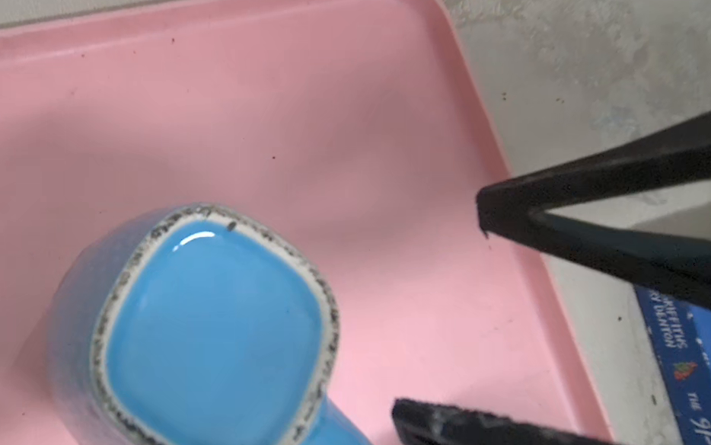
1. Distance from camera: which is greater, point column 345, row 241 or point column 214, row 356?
point column 345, row 241
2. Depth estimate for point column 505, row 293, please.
about 28.0 centimetres
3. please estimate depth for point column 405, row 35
about 28.5 centimetres
